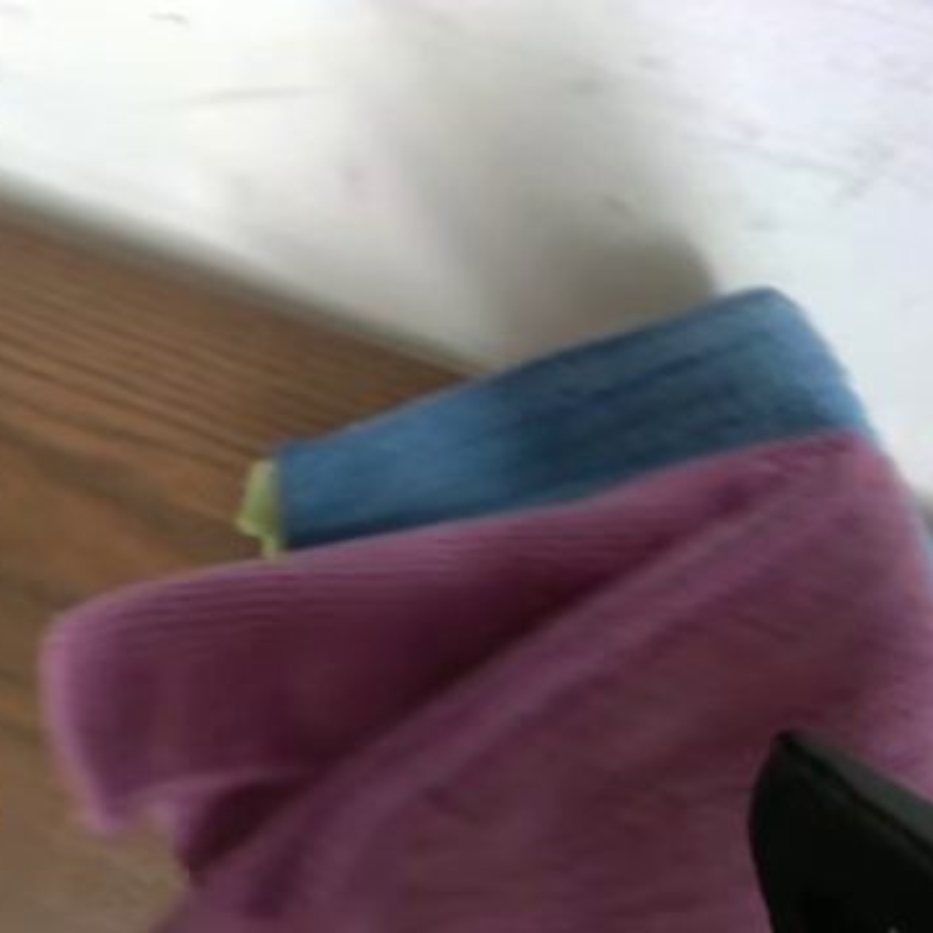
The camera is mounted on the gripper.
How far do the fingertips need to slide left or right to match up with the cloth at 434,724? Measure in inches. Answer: 0.5 right
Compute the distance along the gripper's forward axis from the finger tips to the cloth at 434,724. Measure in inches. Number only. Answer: 1.3
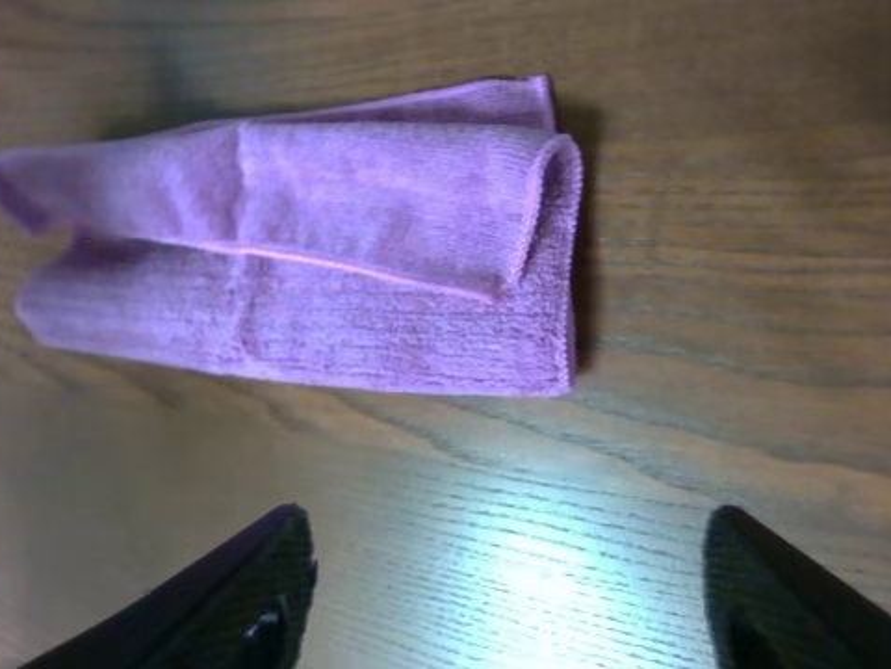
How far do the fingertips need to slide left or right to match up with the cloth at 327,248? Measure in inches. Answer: 3.0 left
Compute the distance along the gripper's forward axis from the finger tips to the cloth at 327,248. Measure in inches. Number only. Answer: 7.0
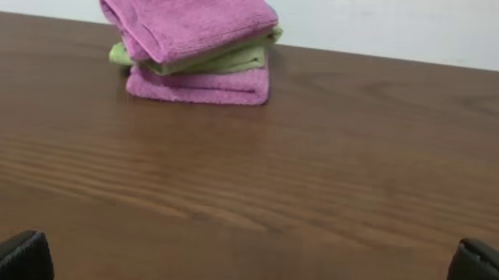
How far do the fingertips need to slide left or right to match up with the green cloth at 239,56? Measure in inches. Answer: 0.4 left
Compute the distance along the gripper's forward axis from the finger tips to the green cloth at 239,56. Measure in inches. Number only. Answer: 15.4
